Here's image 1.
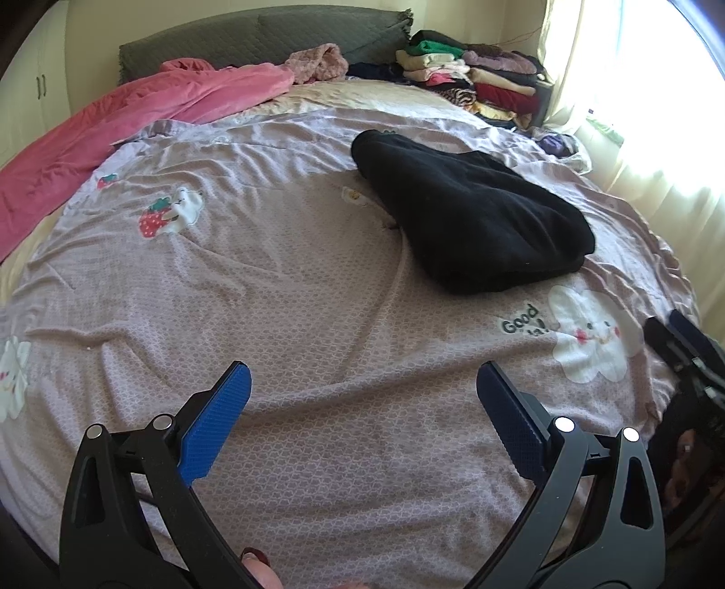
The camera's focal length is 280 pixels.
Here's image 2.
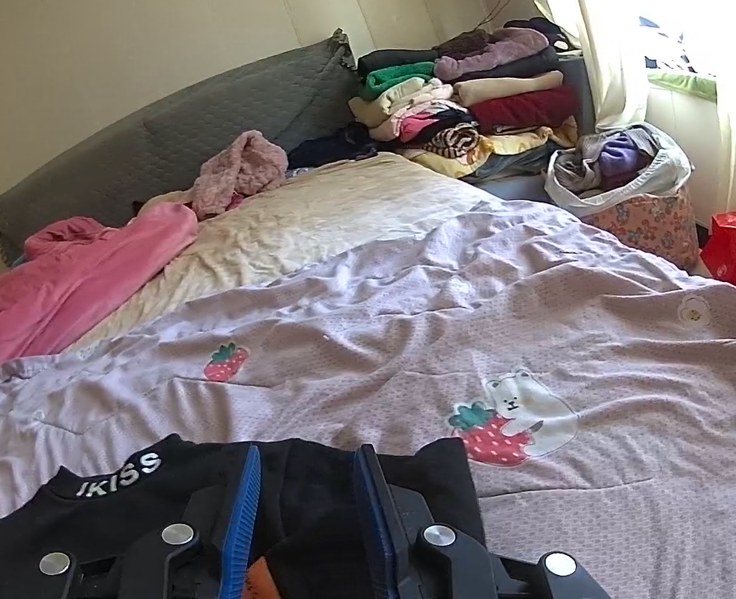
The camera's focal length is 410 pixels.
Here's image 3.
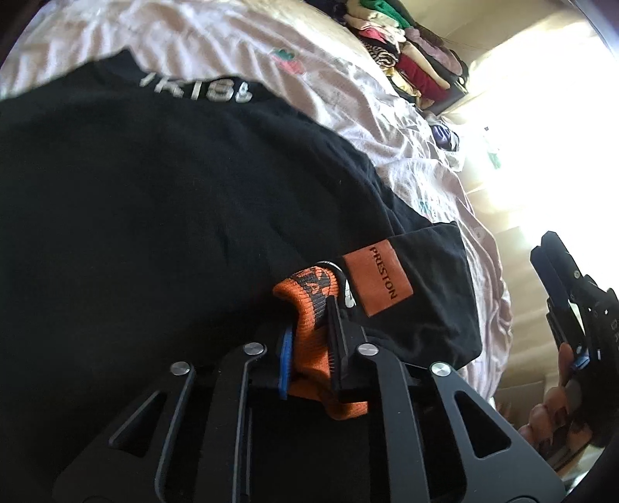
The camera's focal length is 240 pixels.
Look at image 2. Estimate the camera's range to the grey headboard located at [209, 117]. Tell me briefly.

I'd estimate 68.5 inches.

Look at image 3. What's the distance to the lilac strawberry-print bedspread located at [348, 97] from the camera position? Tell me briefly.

Close to 11.1 inches.

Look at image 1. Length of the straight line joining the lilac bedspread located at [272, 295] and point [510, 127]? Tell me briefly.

The distance is about 73.9 inches.

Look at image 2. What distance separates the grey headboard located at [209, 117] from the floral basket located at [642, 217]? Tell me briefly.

72.6 inches

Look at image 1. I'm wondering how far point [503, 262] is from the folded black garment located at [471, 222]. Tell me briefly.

~1.4 inches

